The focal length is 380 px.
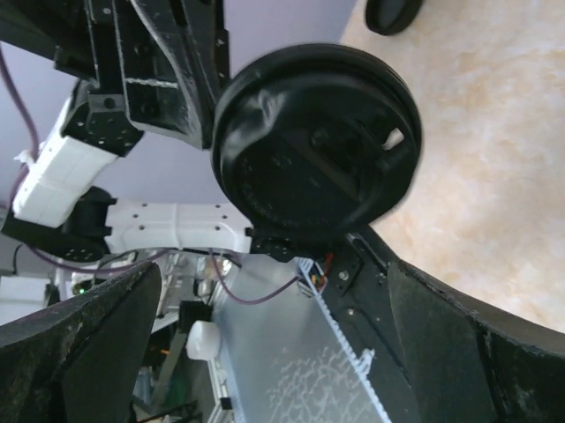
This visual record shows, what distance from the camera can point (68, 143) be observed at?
0.341 meters

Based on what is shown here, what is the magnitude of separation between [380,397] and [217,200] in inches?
21.92

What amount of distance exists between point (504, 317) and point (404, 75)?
519mm

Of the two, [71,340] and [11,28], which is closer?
[71,340]

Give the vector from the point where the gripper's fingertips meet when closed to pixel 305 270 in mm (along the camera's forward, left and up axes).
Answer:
(527, -43, -84)

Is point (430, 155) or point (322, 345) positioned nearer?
point (430, 155)

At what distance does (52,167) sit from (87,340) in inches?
13.31

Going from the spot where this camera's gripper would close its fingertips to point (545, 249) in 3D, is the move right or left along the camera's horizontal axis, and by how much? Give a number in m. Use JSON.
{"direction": "right", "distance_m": 0.239}

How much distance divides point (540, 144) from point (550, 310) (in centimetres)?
15.4

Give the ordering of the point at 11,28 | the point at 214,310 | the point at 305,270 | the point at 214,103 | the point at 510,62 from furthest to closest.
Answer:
the point at 214,310 > the point at 305,270 > the point at 510,62 > the point at 11,28 > the point at 214,103

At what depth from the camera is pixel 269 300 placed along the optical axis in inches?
30.40

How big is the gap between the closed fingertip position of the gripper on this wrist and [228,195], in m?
0.037

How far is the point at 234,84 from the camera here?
0.142m

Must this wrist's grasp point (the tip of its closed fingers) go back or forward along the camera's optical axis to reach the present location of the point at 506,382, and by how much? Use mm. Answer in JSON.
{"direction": "back", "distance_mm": 76}

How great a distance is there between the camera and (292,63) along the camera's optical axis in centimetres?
13.2

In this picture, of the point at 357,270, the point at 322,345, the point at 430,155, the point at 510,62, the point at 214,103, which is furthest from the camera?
the point at 322,345

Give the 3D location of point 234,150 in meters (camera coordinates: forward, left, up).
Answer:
(0.145, 0.018, 0.023)

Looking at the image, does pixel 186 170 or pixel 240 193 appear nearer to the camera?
pixel 240 193

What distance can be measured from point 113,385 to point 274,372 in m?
0.649

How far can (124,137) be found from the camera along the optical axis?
1.087 feet

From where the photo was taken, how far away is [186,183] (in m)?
0.837

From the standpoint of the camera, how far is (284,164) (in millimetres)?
148

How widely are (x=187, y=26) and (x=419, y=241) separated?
381 mm

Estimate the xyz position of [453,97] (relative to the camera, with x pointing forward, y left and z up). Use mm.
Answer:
(460, -207, 139)

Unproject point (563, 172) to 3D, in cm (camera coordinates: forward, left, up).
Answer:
(33.6, -25.1, 3.5)

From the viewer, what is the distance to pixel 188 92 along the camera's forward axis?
0.156 metres

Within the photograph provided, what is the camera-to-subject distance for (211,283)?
109.0 centimetres
